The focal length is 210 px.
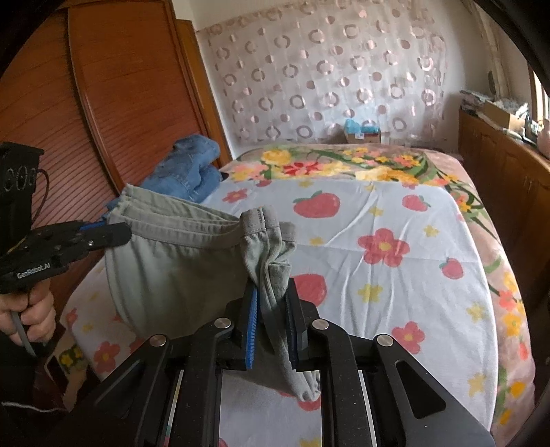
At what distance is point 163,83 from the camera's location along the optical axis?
872 mm

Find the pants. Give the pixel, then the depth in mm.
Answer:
(179, 261), 154 mm

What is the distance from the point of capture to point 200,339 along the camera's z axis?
6.8 centimetres

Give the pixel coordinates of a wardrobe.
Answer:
(69,113)

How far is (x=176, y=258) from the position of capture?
15.5 cm

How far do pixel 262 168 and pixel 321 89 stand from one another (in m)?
1.11

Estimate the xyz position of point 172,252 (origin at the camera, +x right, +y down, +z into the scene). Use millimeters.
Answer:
(-78, 19, 156)

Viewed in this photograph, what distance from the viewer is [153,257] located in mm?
155

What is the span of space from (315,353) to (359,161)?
1184 mm

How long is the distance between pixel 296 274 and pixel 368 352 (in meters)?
0.18

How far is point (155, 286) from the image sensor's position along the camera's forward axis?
14.8 cm

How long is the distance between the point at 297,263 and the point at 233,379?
0.15 metres

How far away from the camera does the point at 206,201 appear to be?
0.45 m

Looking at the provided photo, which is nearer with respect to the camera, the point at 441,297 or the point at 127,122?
the point at 441,297

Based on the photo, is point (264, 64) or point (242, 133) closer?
point (264, 64)

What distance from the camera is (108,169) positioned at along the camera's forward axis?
701 millimetres

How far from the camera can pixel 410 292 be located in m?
0.18

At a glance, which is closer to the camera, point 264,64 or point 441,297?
point 441,297

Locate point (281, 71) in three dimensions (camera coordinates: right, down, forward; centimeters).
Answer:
(10.8, -146.2, 158.1)
